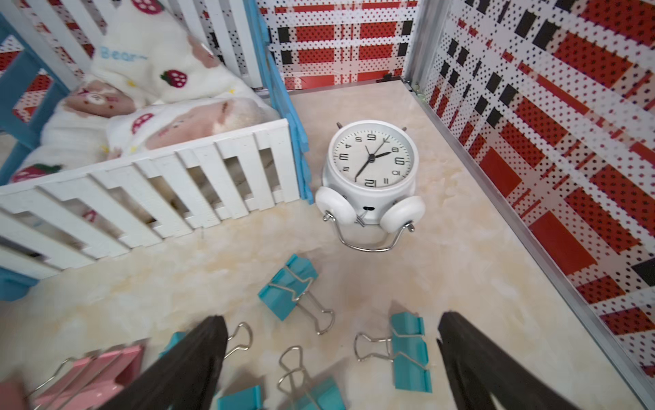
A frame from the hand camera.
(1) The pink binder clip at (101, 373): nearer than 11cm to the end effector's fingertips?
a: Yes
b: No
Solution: b
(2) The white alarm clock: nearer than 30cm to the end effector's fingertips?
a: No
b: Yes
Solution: b
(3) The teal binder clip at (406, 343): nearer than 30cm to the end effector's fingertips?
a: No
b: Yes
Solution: b
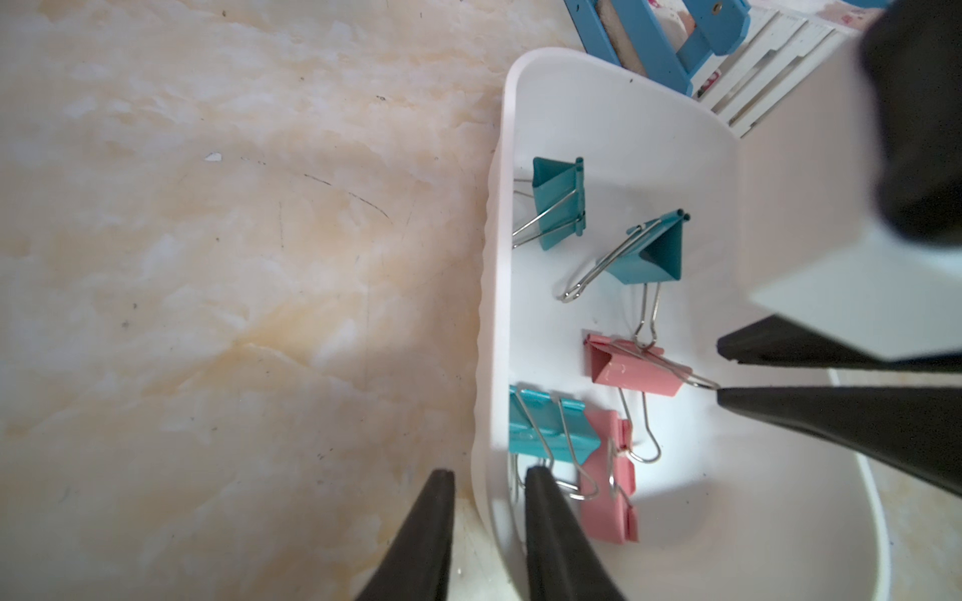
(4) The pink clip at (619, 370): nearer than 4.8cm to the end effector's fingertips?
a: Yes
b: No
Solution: b
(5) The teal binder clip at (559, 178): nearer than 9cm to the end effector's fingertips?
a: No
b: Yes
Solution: a
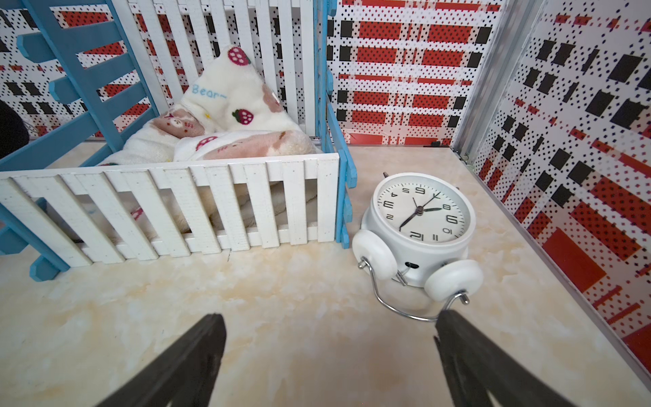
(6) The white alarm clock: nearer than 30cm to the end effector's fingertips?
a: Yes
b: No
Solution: a
